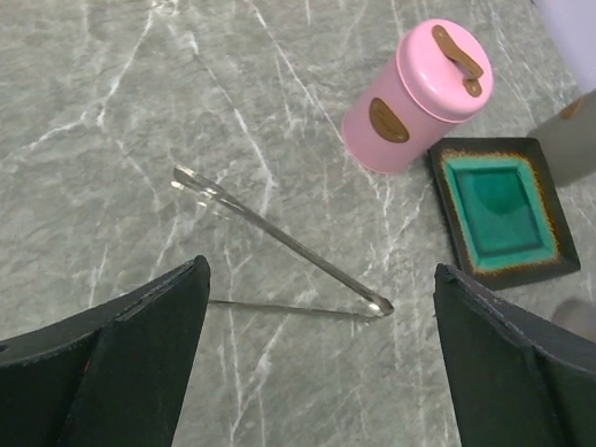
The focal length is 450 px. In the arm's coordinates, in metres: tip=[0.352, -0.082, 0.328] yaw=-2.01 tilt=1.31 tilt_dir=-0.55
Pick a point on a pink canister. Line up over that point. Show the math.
Pink canister: pixel (435, 84)
Where the gripper would land: (202, 358)
Offset right in the picture ≈ 0.166 m
Offset up in the picture ≈ 0.246 m
Picture right, in the arm's axes = (cos(yaw), sin(yaw)) = (cos(-2.01), sin(-2.01)) = (-0.425, -0.905)
Picture up, in the arm's axes = (-sin(yaw), cos(yaw)) = (0.905, -0.425)
Move = offset right × picture right + offset up × picture up = 0.166 × (-0.425, -0.905) + 0.246 × (0.905, -0.425) = (0.152, -0.255) m
Goal = tip + move = (0.352, -0.082) + (0.152, -0.255) = (0.504, -0.337) m
Distance to move = √(0.152² + (-0.255)²) = 0.297 m
Already lined up (within 0.02 m)? 0.297 ≥ 0.02, so no
